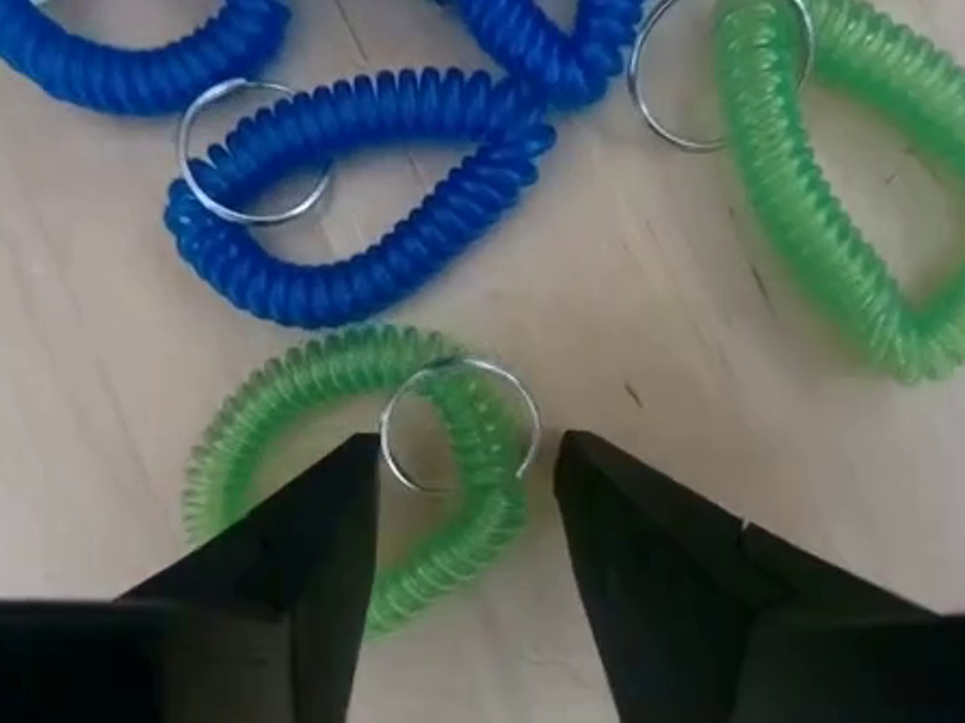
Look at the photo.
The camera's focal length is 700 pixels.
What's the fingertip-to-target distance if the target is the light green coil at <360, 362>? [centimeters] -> 2.4
